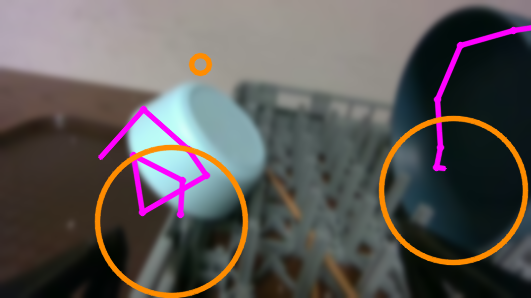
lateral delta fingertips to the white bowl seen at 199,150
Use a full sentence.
The TCP must translate sideways to align with the white bowl seen at 199,150, by 4.2 centimeters left.

